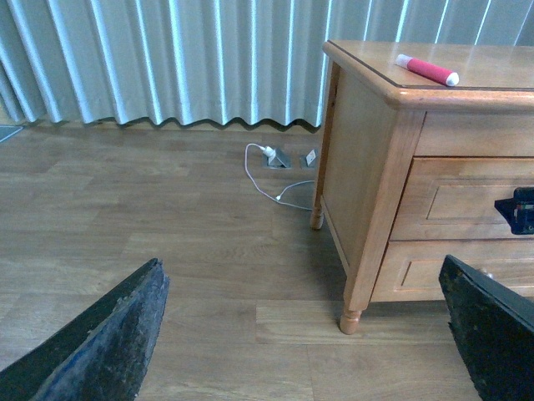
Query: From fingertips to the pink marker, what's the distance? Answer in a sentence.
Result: The gap is 16.5 inches.
